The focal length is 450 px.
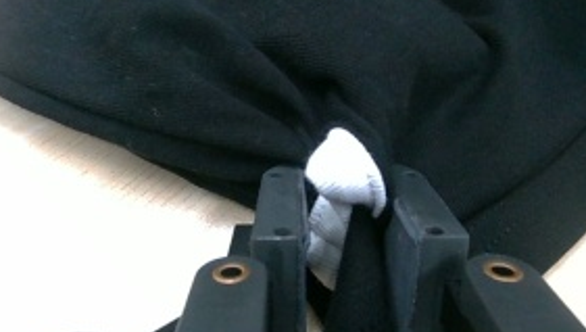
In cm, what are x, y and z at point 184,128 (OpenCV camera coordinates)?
(-2.8, -1.0, 11.7)

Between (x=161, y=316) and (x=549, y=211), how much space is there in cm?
12.5

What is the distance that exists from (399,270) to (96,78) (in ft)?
0.304

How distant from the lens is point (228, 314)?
6.2 centimetres

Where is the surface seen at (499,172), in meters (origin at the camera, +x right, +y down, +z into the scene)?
(0.070, 0.002, 0.150)

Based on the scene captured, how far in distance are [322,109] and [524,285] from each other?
0.229ft

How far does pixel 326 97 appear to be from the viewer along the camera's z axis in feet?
0.413

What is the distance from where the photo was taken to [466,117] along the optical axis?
0.539ft

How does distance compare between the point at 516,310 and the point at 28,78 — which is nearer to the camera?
the point at 516,310

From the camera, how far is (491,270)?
7.1 cm

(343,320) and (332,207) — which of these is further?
(332,207)

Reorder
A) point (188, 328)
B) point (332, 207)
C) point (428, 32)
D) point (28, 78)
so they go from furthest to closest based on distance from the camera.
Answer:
1. point (428, 32)
2. point (28, 78)
3. point (332, 207)
4. point (188, 328)

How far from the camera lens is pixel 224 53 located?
0.421 ft

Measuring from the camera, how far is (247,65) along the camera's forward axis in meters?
0.123

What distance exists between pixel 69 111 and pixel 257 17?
6.4 cm

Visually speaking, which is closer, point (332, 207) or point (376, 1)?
point (332, 207)

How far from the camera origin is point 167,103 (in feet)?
0.389

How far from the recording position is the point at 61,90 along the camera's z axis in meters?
0.120

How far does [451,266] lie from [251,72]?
0.243 ft

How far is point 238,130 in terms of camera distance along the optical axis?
0.381ft

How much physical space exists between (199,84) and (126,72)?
0.067 ft

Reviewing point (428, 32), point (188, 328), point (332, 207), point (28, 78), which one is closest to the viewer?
point (188, 328)

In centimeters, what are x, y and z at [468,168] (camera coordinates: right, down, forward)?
(5.8, 0.1, 14.8)
